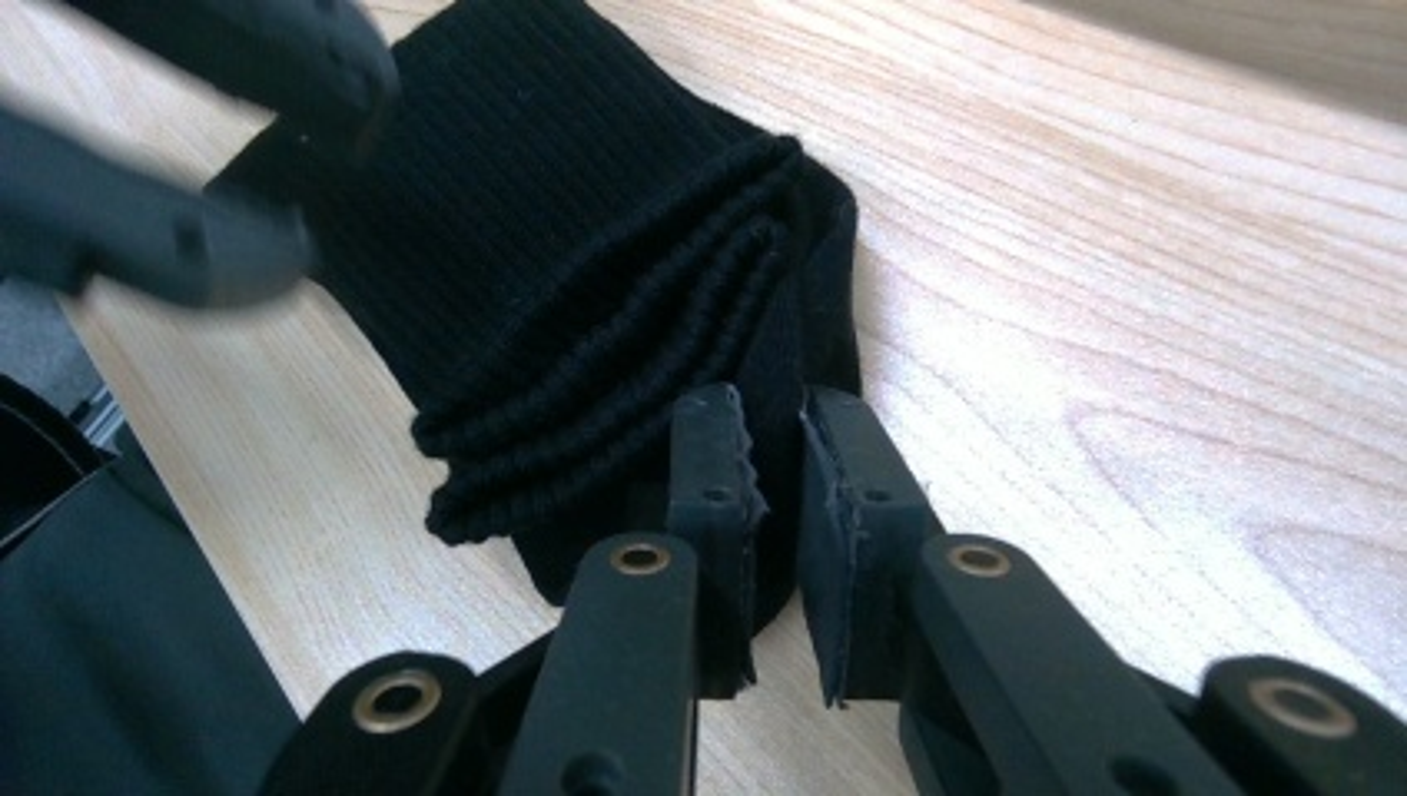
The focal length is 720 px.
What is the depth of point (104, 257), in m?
0.075
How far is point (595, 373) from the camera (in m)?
0.104
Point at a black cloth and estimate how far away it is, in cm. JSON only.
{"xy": [589, 240], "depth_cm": 12.2}
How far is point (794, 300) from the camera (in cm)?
9.9
